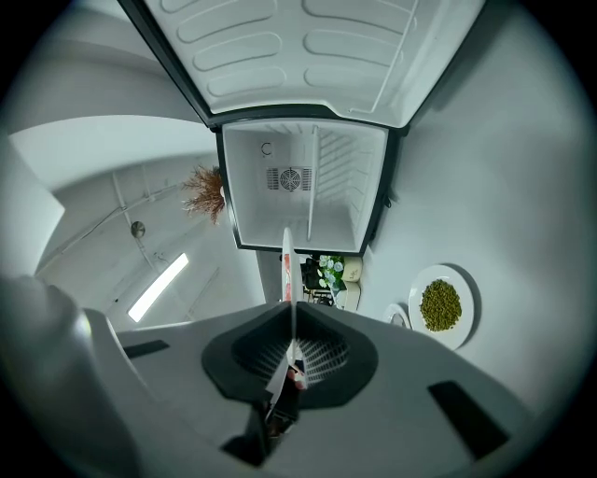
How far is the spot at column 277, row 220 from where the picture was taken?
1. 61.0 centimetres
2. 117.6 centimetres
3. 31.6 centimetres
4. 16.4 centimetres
1.
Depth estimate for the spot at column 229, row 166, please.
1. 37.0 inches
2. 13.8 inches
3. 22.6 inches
2.
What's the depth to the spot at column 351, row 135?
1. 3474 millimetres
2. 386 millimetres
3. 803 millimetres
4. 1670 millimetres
2.
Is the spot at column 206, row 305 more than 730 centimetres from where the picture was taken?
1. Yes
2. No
2.
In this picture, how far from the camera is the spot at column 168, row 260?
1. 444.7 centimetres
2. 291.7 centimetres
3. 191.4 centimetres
3.
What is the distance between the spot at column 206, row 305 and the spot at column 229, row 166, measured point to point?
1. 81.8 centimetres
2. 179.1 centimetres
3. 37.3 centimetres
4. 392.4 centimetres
4.
